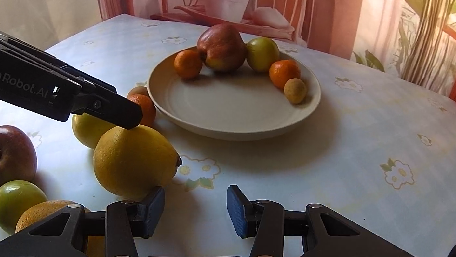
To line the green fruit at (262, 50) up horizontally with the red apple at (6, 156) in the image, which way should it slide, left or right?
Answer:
left
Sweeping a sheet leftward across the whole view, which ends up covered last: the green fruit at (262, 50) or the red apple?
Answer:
the red apple
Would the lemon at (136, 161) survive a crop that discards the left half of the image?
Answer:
no
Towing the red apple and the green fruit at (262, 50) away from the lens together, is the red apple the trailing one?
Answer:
yes
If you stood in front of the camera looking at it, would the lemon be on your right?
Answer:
yes
